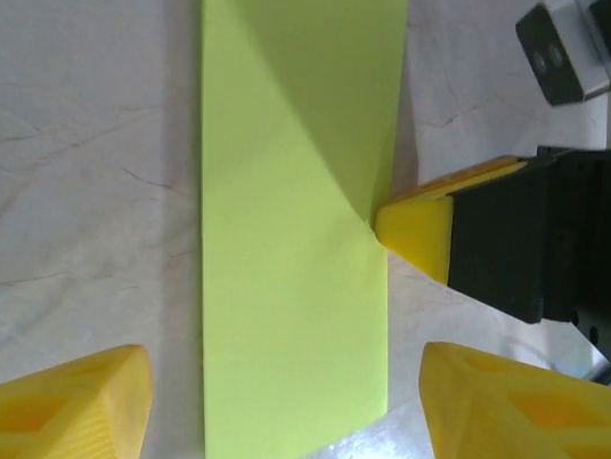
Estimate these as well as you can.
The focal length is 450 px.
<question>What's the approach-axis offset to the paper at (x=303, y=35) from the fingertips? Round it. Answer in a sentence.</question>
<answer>The paper at (x=303, y=35) lies ahead of the gripper tips, along the gripper axis, by 4 in.</answer>
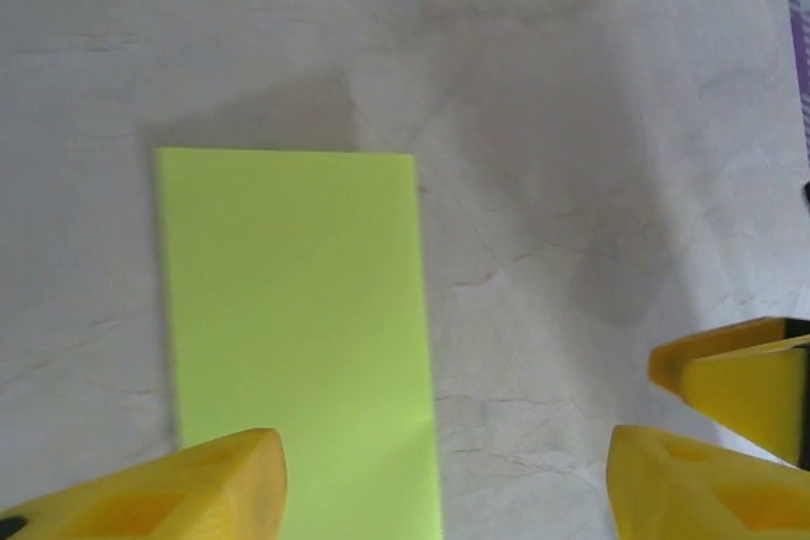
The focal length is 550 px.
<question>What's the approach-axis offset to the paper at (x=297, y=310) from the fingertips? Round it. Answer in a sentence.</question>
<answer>The paper at (x=297, y=310) lies ahead of the gripper tips, along the gripper axis, by 4 in.</answer>
